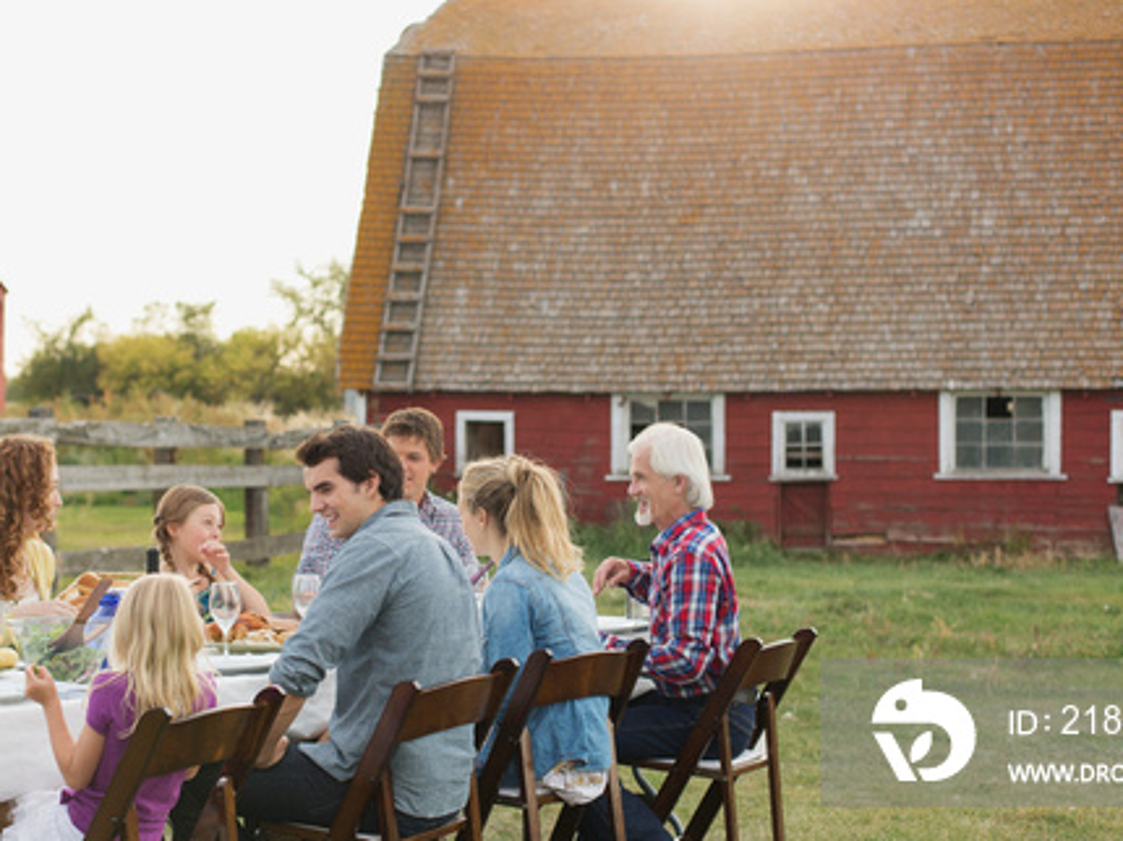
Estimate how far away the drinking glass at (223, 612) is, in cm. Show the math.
Endpoints: (218, 580), (227, 652)
Real size: about 23.3 cm
Apparent size = sqrt((227 - 218)^2 + (652 - 580)^2) = 73 px
Focal length: about 1870 px
Distance from the camera = focal length * real size / apparent size = 1870 * 23.3 / 73 = 596.9 cm
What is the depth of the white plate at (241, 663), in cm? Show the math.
Endpoints: (205, 658), (277, 658)
Real size: about 23.0 cm
Apparent size = 277 - 205 = 72 px
Distance from the camera = focal length * real size / apparent size = 1870 * 23.0 / 72 = 597.4 cm
